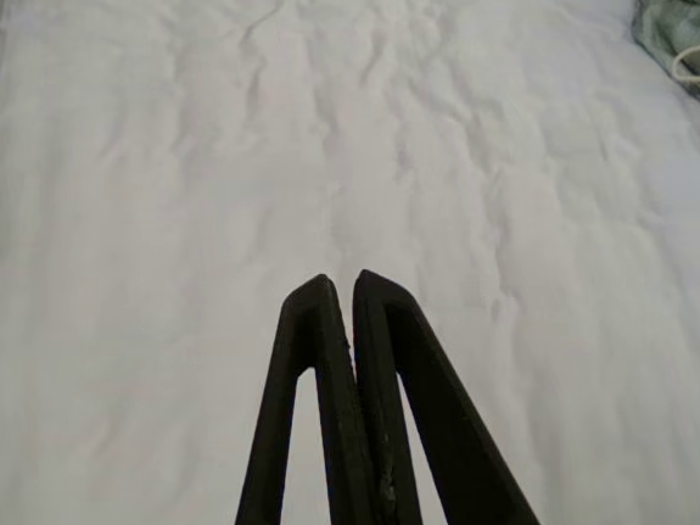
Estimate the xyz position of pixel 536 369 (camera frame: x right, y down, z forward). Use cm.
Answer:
(13.3, 7.9, 58.0)

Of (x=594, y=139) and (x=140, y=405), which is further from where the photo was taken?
(x=594, y=139)

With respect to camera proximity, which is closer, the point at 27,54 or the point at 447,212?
the point at 447,212

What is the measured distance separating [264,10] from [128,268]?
0.320 m

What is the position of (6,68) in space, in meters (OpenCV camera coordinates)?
(-0.356, -0.200, 0.809)

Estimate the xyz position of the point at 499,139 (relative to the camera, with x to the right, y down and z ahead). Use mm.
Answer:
(125, -102, 699)

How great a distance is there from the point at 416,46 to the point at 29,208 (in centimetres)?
38.5

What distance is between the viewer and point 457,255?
639 millimetres

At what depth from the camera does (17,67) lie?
0.807 metres

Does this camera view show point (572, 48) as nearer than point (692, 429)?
No

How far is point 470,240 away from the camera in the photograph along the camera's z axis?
64.5 cm

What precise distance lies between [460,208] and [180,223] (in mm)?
238

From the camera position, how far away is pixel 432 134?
0.708m

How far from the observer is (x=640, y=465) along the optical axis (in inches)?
21.38

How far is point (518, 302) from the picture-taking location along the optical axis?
612 mm

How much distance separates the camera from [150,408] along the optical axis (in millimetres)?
559

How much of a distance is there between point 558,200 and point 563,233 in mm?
32

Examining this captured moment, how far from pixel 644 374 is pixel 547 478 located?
106 mm

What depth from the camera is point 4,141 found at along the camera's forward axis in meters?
0.753

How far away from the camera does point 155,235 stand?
2.210ft

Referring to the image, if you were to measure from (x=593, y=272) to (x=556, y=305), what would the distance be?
0.136 ft
